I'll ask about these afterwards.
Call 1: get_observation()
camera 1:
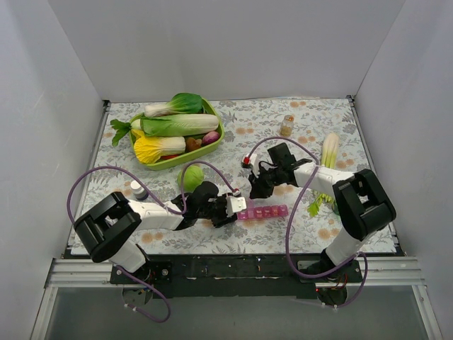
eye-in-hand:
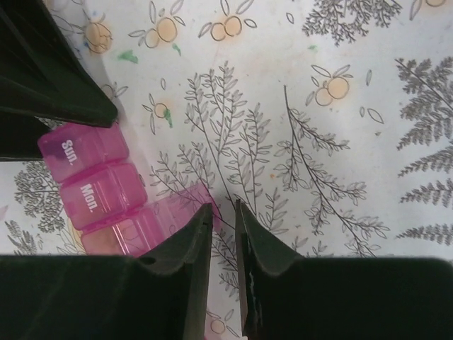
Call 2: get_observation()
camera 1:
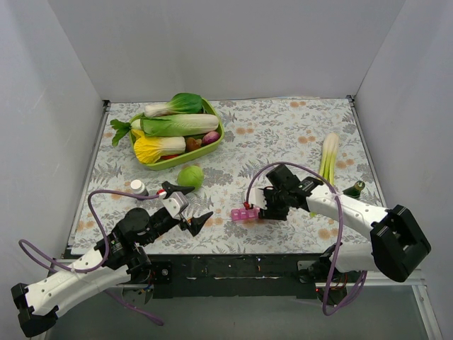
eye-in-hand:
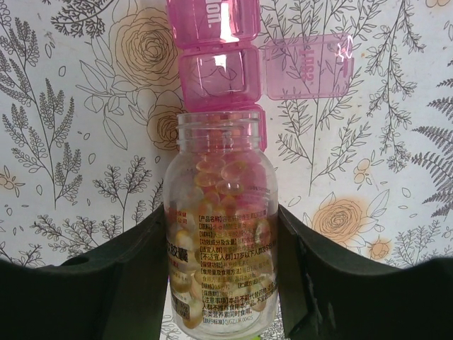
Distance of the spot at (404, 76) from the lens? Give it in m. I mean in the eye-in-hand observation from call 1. 0.125 m
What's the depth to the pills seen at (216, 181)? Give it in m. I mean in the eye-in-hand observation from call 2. 0.105 m
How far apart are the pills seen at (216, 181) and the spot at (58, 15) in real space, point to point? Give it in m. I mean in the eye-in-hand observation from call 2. 0.109 m
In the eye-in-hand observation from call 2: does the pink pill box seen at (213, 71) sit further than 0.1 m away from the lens Yes
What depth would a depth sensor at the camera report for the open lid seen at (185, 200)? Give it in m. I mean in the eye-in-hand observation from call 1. 0.160 m
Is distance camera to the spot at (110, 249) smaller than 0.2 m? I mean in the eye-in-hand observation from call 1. Yes
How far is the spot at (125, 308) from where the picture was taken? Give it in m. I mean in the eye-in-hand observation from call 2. 0.075 m
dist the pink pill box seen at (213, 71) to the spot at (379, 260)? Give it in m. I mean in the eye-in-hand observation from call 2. 0.213 m
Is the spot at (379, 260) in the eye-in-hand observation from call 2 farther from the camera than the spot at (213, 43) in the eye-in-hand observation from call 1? Yes
